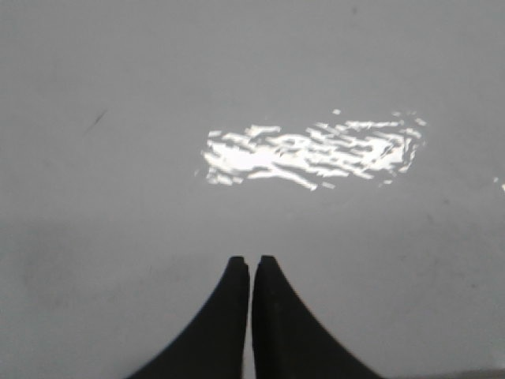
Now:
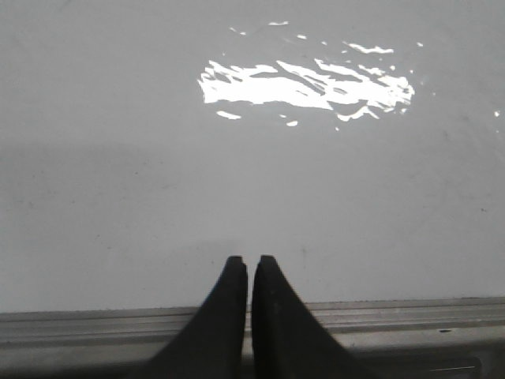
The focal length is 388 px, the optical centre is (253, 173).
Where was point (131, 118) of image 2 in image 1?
[137, 219]
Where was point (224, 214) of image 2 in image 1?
hidden
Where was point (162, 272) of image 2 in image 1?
hidden
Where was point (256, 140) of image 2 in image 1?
[250, 232]
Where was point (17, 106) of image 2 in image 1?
[36, 216]
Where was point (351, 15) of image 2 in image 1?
[329, 116]
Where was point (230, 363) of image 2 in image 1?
on the gripper
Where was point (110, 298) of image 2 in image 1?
out of view
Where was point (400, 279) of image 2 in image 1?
[397, 361]
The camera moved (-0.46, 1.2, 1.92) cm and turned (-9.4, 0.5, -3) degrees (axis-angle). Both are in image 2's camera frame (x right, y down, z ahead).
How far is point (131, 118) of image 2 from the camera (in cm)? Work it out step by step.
In image 1: (137, 219)
Lens distortion: small
With the camera's turn undone = (137, 219) rotated by (9.4, -0.5, 3) degrees = (133, 149)
Shift in y = 149 − 118 = 31 px
Pixels from centre = 149 − 173 = -24 px
Depth = (focal length × move down − pixels from centre × move ahead) / shift = (388 × 1.2 − (-24) × 1.92) / 31 = (465.6 − (-46.08)) / 31 = 511.68 / 31 = 16.5 cm
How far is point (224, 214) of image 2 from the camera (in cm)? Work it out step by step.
In image 1: hidden, so can't triangulate
Depth ≈ 16.6 cm
